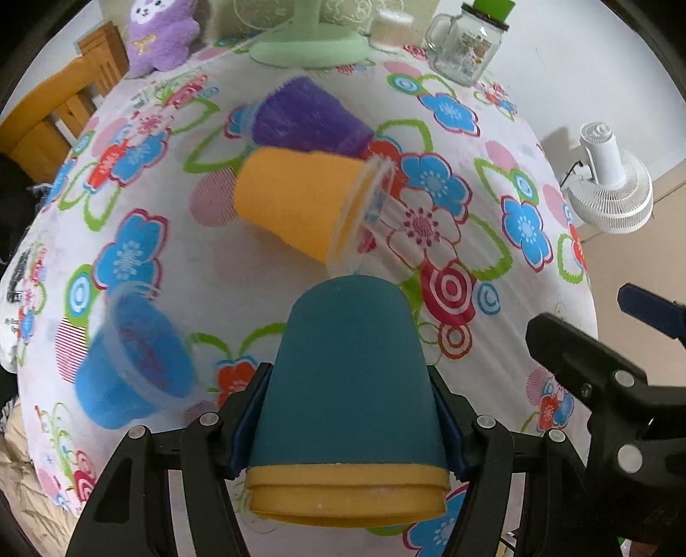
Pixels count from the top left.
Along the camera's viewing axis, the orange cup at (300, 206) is 11.7 cm out.
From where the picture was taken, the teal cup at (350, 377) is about 7.7 cm away.
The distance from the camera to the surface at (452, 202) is 21.0 cm.
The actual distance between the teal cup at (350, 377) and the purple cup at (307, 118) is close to 16.0 cm.
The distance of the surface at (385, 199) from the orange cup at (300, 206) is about 10.4 cm.
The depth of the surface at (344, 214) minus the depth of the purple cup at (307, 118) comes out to -3.0 cm.
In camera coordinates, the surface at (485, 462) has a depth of 5.5 cm.
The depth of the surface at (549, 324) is 7.3 cm.
